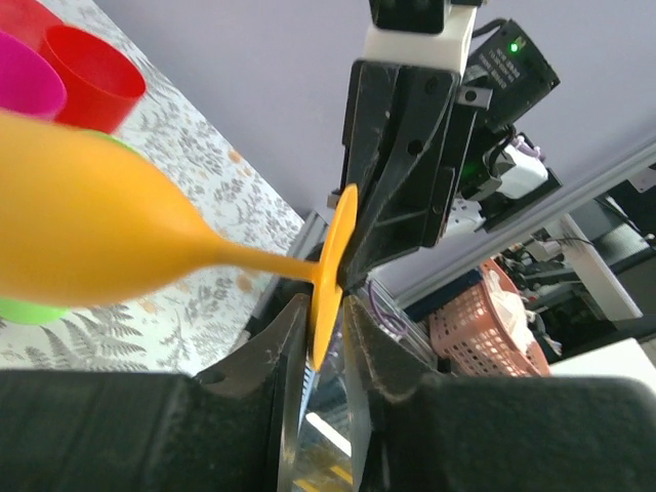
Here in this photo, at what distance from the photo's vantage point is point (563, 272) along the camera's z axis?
133.4cm

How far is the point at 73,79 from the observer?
316mm

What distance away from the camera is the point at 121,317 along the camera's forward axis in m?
0.413

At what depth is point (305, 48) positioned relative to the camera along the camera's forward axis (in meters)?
0.731

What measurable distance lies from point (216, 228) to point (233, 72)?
354 mm

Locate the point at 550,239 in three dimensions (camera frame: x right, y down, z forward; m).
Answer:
(0.572, -0.032, 1.024)

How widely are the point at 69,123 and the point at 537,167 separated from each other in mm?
508

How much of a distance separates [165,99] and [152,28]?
0.179 meters

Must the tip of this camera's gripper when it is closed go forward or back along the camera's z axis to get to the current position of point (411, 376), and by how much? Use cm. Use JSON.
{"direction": "back", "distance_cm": 7.4}

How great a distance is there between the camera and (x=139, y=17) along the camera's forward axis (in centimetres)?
75.0

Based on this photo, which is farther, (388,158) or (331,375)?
(331,375)

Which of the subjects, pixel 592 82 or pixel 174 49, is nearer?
pixel 592 82

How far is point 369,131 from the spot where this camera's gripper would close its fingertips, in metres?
0.106

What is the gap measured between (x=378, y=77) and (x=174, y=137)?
0.537 m

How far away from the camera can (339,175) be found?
33.15 inches

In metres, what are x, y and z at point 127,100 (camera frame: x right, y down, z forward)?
(-0.179, -0.133, 0.348)

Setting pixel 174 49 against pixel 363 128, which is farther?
pixel 174 49

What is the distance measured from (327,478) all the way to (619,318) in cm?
85.2

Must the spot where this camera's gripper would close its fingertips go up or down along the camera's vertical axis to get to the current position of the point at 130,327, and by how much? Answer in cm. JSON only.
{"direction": "down", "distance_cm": 6.1}

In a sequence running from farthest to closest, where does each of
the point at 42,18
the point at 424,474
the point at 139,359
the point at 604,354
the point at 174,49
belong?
1. the point at 604,354
2. the point at 174,49
3. the point at 42,18
4. the point at 139,359
5. the point at 424,474

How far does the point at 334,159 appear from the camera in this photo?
828mm

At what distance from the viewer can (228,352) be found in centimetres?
49.4

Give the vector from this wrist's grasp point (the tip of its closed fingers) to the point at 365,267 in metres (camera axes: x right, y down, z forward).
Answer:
(0.022, -0.011, 0.057)

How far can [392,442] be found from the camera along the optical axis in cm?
5.4

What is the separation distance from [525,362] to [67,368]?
876 mm

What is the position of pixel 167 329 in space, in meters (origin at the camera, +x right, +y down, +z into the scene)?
(-0.183, 0.088, 0.446)

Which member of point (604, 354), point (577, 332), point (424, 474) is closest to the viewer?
point (424, 474)
